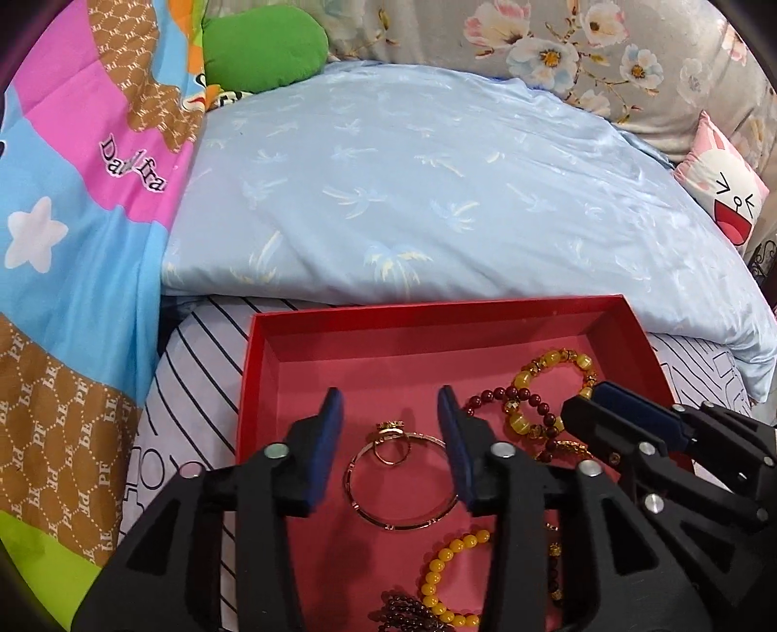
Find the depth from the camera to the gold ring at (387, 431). 15.2 centimeters
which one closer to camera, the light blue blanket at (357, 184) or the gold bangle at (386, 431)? the gold bangle
